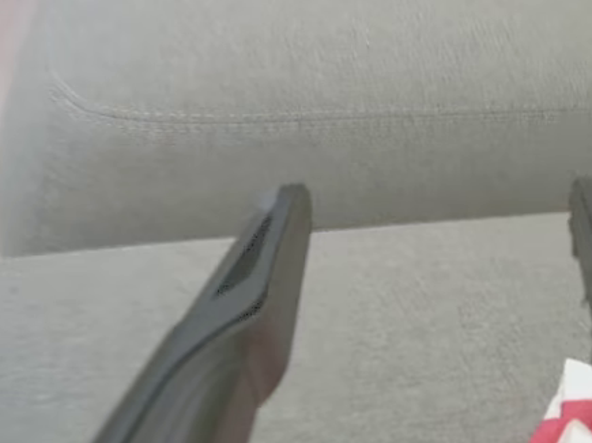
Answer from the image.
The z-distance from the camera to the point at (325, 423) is 8 in.
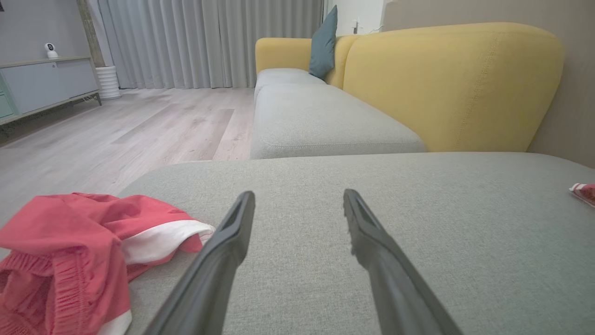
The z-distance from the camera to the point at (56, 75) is 72 in.
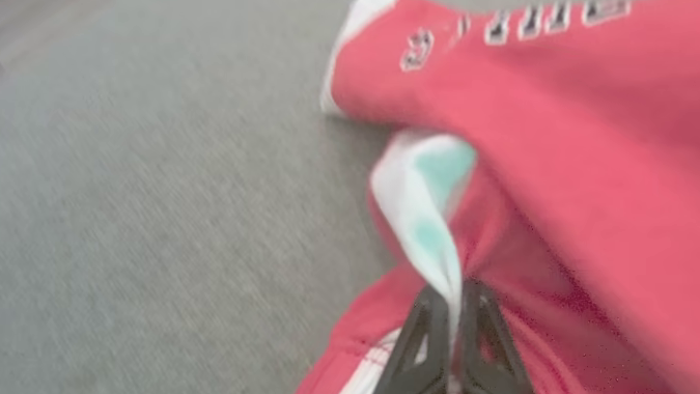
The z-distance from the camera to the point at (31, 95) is 14 in.
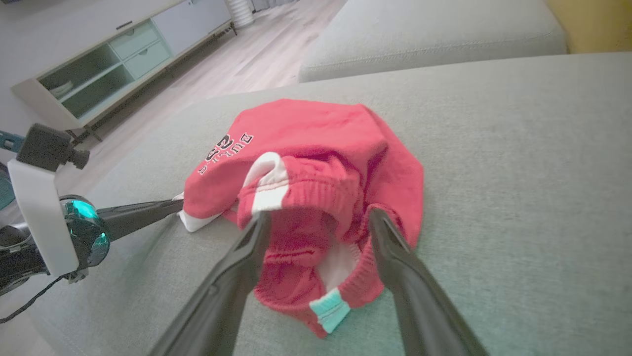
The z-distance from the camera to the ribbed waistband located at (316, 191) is 5 in.
